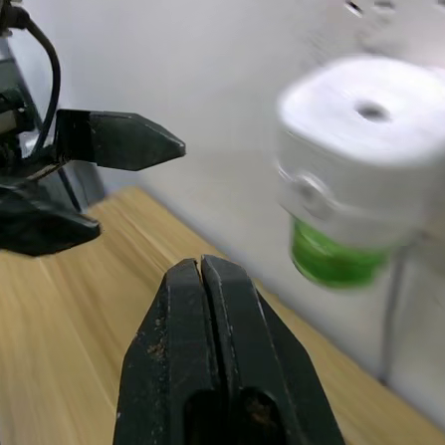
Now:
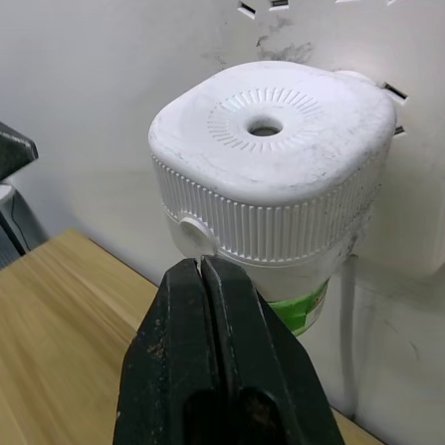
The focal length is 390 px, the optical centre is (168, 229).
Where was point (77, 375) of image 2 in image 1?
[136, 312]
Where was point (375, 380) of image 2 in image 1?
[411, 350]
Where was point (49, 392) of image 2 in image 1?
[110, 323]
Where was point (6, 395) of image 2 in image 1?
[73, 320]
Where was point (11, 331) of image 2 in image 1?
[78, 267]
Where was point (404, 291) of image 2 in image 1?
out of view
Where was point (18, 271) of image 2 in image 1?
hidden
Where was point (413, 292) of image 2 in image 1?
out of view
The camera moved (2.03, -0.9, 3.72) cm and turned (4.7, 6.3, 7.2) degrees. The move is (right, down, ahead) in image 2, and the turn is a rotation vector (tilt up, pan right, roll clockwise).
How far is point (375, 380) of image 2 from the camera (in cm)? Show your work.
Match in image 1: (411, 350)
Lens distortion: small
Corrected for the turn = (411, 350) rotated by (-4.7, -6.3, -7.2) degrees = (375, 349)
Disparity in y = 349 − 380 = -31 px
Pixels from centre = 349 − 229 = 120 px
Depth = (focal length × move down − pixels from centre × move ahead) ÷ disparity = (390 × (-0.9) − 120 × 3.72) ÷ (-31) = (-351 − 446.4) ÷ (-31) = -797.4 ÷ (-31) = 25.7 cm
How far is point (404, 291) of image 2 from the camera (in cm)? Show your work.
Match in image 1: out of view, so can't triangulate
Depth by eye ≈ 18.9 cm
